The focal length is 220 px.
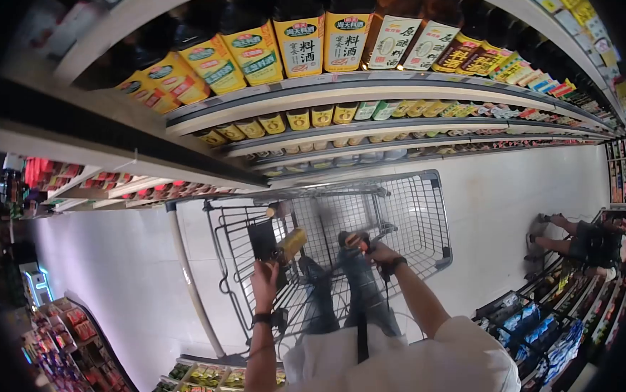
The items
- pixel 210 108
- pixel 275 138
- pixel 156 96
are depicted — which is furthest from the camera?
pixel 275 138

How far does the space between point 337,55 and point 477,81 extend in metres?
0.348

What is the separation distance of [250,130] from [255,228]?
1.090 ft

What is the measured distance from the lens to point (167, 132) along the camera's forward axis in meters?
0.374

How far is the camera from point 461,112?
0.598 meters

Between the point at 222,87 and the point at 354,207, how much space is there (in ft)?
4.811

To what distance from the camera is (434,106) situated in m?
0.549

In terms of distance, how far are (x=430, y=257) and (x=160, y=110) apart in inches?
39.50

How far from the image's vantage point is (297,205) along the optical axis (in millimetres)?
1005

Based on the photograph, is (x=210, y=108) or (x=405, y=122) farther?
(x=405, y=122)

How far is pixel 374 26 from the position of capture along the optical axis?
0.240 meters

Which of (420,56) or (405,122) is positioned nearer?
(420,56)

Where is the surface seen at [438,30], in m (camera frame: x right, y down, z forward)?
(0.191, -0.249, 0.220)

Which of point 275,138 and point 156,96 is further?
point 275,138

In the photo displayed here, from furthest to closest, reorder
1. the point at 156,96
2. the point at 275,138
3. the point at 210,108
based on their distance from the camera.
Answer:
the point at 275,138, the point at 210,108, the point at 156,96

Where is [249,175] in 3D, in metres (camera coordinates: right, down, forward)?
(-0.358, -0.116, 1.204)

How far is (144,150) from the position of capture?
26.04 inches

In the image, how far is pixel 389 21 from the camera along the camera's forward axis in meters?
0.217

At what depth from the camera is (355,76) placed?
0.358 m

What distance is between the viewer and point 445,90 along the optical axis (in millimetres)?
420

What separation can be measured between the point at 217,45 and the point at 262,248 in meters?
0.632

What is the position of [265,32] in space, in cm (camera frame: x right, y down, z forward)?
(-6.0, -20.7, 21.9)

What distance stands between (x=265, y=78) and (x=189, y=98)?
150 mm
